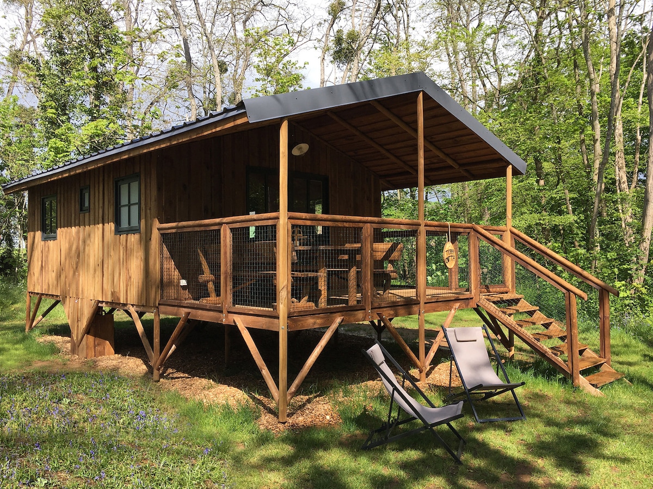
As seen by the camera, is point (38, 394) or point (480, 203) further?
point (480, 203)

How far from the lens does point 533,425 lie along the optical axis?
554 centimetres

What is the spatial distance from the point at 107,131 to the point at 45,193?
35.1ft

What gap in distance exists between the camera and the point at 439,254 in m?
12.0

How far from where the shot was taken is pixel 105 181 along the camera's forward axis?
925 cm

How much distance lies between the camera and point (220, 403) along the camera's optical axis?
20.5 feet

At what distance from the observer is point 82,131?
801 inches

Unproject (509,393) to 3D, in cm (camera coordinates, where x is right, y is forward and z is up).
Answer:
(249, 677, -204)

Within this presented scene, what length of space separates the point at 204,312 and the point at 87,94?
61.0 ft

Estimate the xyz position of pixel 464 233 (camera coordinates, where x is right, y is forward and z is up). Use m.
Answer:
(2.25, 8.12, 0.18)

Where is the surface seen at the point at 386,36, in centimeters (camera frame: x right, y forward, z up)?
(307, 2558, 1074)

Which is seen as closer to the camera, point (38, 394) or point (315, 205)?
point (38, 394)

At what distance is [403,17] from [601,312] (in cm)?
2139

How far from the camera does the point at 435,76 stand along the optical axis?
2327 cm

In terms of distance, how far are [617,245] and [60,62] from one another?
71.6 ft

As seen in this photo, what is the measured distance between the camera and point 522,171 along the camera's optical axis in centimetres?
925

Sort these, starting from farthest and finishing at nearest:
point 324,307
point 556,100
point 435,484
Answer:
point 556,100 → point 324,307 → point 435,484

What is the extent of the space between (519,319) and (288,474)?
15.9 ft

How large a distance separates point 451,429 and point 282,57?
71.8 feet

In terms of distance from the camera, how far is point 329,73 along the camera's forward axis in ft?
87.6

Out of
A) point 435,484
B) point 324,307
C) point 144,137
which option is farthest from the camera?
point 144,137

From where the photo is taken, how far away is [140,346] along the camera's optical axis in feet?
36.0

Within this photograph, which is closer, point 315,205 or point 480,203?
point 315,205
